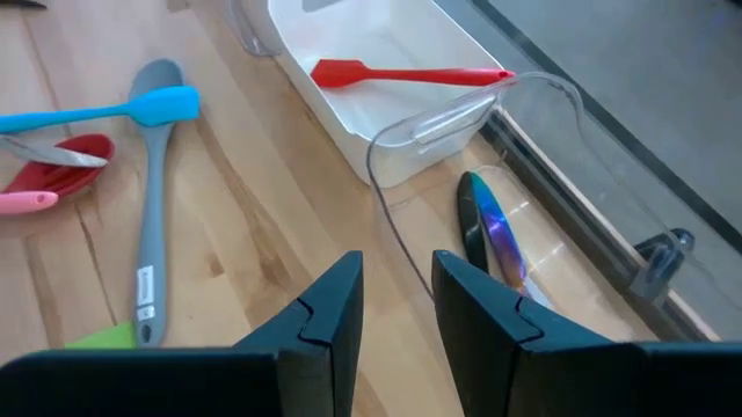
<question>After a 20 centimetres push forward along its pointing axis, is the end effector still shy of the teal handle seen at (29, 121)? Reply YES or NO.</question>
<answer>YES</answer>
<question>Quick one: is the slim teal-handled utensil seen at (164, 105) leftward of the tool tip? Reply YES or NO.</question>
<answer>YES</answer>
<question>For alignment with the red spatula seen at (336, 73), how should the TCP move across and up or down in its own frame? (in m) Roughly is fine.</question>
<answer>Left: 0.04 metres / up: 0.05 metres</answer>
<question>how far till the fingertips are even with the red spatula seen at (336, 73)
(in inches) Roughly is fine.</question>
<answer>12 inches</answer>
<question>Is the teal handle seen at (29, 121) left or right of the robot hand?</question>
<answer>Left</answer>
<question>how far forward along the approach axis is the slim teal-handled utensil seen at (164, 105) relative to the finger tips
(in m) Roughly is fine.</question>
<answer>0.25 metres</answer>
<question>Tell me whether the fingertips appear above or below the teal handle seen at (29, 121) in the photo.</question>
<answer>Below</answer>
